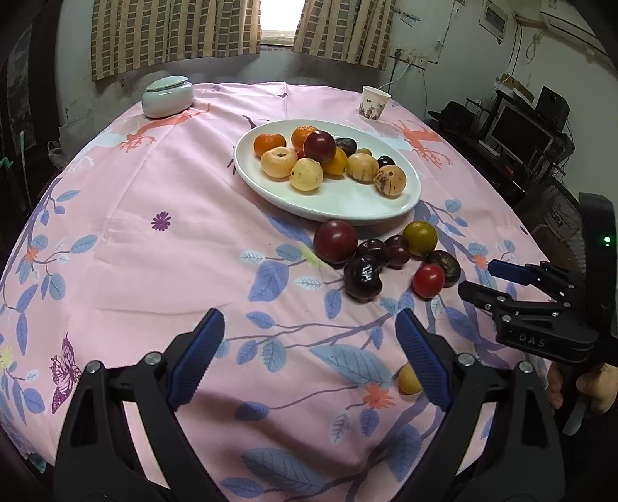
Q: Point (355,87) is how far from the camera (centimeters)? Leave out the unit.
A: 107.5
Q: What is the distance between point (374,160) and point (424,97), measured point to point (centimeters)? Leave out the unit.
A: 129.5
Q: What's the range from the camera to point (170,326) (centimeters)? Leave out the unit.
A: 15.8
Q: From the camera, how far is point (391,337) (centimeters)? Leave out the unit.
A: 18.0
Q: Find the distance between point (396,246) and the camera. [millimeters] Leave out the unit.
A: 223
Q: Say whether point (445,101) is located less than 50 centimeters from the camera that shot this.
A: Nope.
